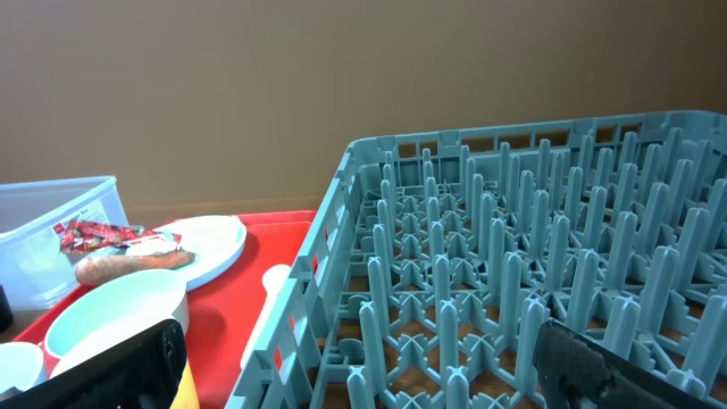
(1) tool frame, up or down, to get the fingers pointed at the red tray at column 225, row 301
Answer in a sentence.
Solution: Shift down.
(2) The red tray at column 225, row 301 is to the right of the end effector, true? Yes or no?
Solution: No
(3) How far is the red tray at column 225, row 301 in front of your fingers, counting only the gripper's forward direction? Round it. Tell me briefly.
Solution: Approximately 10 inches.
